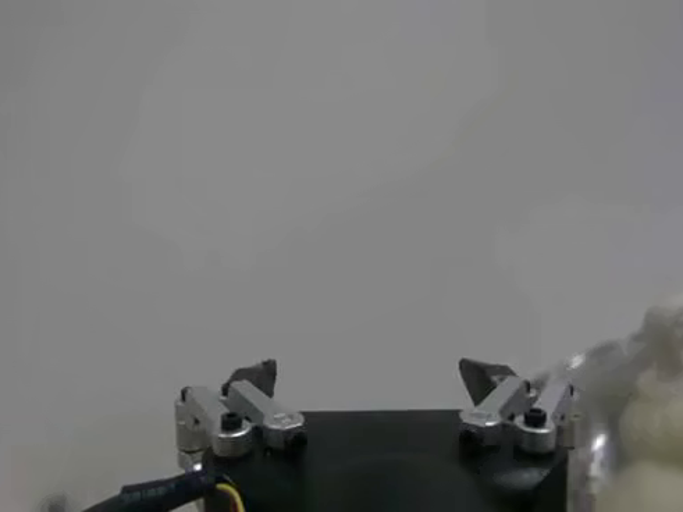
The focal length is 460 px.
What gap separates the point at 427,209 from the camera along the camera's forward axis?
584 mm

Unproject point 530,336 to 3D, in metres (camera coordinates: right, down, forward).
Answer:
(0.239, 0.101, 0.576)

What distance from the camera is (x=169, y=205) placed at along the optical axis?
57.8cm

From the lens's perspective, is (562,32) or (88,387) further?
(562,32)

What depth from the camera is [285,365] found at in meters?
0.568

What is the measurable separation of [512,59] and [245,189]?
0.388 metres

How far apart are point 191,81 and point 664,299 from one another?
669 millimetres

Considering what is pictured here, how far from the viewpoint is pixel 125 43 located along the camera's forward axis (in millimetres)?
592

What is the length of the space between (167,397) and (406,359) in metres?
0.300

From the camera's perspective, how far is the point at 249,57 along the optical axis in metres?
0.596

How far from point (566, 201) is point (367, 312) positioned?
0.293 metres

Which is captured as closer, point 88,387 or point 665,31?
point 88,387

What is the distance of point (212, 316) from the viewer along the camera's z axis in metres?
0.569

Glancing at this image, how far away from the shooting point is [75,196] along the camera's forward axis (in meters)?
0.576

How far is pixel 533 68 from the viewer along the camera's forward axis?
0.603 metres

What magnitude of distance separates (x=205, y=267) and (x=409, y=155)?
11.62 inches

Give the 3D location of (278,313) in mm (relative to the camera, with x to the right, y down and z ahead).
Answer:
(-78, 72, 571)

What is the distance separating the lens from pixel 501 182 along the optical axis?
588 millimetres

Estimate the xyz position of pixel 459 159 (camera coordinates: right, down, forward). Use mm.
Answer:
(151, -123, 590)

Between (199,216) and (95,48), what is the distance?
25.9 cm
